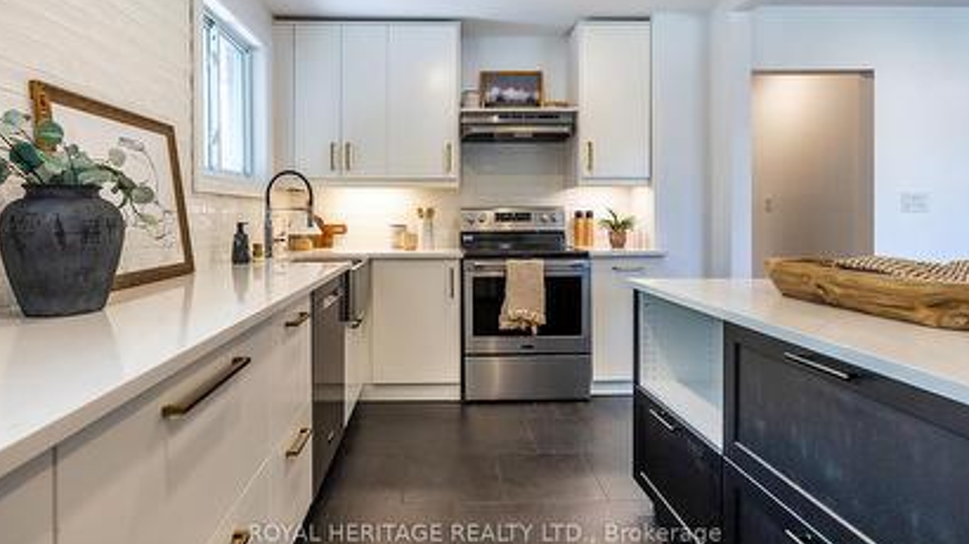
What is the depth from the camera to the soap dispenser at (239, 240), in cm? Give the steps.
Edges: (241, 221), (241, 265)
Real size across the view ≈ 20.7 cm
Apparent size = 265 - 221 = 44 px
Focal length ≈ 570 px
Distance from the camera = focal length · real size / apparent size = 570 · 20.7 / 44 = 268.2 cm
